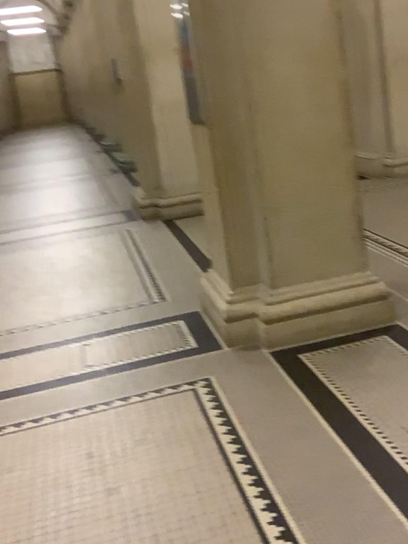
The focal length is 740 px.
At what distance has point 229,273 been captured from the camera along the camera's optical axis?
406 cm

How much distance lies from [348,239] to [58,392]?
1.65 meters

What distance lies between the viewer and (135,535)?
2.46 m

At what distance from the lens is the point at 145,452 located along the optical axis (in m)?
2.98

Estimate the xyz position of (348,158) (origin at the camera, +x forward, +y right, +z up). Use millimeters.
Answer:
(3795, 754, 587)

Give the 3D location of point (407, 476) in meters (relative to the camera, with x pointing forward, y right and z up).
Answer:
(2.51, 0.68, -0.68)

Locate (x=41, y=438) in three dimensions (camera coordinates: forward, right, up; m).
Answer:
(3.24, -0.68, -0.69)

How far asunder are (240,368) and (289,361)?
24 centimetres

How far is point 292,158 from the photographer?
3.71 m

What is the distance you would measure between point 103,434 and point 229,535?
0.95m

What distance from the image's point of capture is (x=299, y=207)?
3.78m

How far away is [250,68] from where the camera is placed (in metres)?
3.59

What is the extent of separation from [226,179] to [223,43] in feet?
2.36

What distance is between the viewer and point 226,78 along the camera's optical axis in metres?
3.66

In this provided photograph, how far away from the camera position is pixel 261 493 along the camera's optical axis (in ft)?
8.44

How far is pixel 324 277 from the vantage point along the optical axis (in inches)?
153
